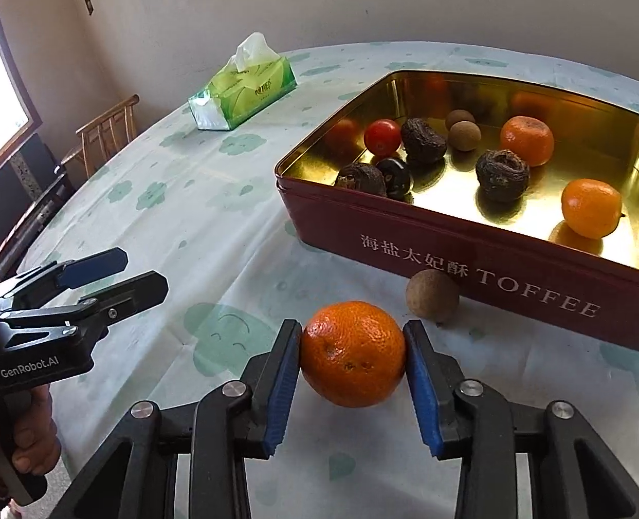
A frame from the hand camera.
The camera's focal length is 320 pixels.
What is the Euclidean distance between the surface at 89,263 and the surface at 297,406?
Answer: distance from the surface at 89,263 to the surface at 297,406 is roughly 17.8 cm
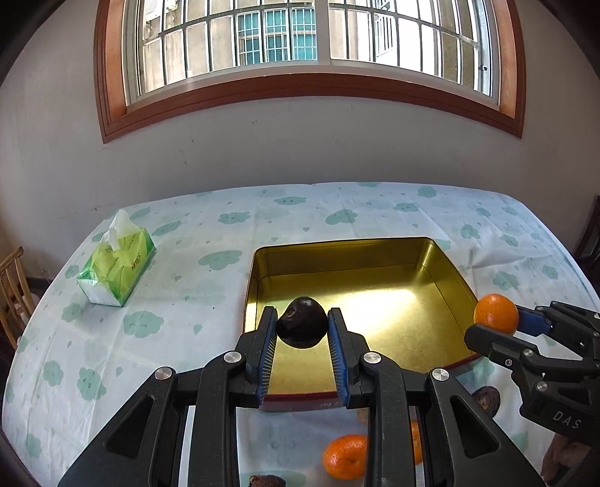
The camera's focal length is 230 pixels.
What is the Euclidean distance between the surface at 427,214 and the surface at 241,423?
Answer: distance from the surface at 427,214 to the surface at 241,423 is roughly 47.6 cm
